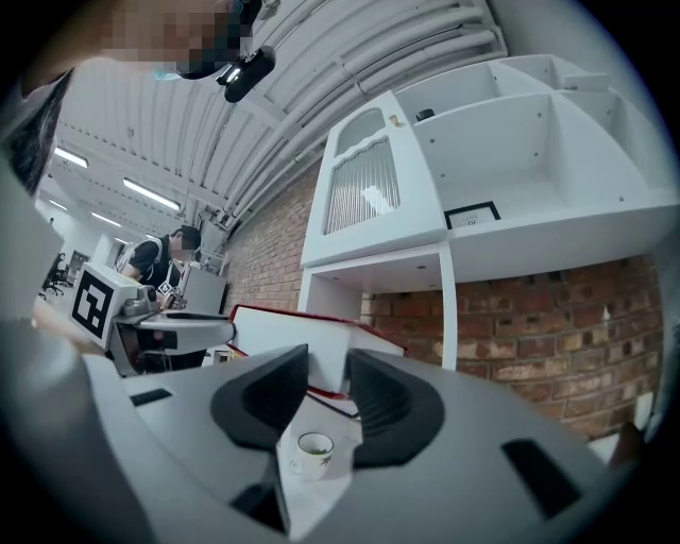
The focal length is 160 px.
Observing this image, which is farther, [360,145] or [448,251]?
[360,145]

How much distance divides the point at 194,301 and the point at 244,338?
2.19m

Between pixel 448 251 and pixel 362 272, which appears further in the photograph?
pixel 362 272

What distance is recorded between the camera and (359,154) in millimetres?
367

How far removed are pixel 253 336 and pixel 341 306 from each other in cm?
29.8

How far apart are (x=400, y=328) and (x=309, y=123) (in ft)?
4.82

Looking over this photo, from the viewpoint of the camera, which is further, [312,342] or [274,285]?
[274,285]

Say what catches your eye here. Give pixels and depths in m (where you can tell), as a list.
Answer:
- book (282, 336): 0.120 m
- small white cup (312, 452)

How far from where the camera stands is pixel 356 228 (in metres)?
0.28

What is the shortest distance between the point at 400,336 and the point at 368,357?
45.3cm

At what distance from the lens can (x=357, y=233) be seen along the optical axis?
0.28 m

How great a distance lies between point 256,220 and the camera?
199.5 centimetres

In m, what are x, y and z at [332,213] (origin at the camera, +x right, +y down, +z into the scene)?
(-0.002, -0.139, 0.365)

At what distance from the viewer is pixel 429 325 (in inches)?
16.49

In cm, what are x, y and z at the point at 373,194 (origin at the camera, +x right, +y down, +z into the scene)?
(7.8, -15.0, 28.9)

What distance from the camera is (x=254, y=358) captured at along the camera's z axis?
7.4 centimetres

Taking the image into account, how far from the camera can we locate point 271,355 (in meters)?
0.08

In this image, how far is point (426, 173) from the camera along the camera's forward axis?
21.2 cm
